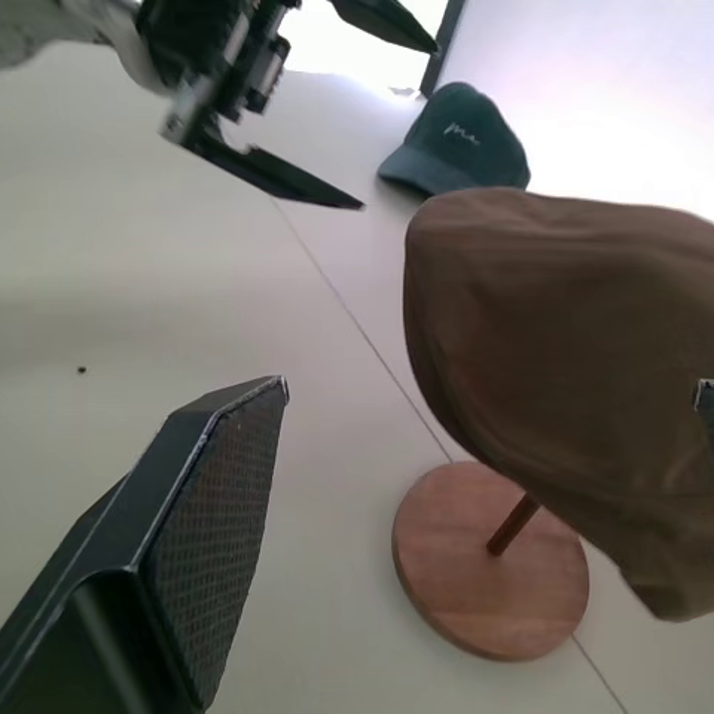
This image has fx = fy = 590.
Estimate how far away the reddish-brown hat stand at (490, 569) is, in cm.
38.0
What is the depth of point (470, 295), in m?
0.22
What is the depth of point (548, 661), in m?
0.37
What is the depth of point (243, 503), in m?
0.08
